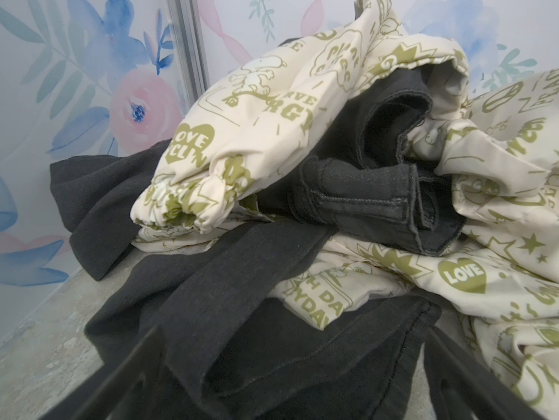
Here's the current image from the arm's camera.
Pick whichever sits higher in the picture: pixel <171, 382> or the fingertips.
the fingertips

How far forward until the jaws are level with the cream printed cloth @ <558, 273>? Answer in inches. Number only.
2.4

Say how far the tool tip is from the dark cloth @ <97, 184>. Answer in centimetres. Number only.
21.8

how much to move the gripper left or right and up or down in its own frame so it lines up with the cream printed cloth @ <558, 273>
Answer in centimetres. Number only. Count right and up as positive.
(16.7, -3.1)

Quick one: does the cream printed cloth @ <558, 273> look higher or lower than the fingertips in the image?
higher

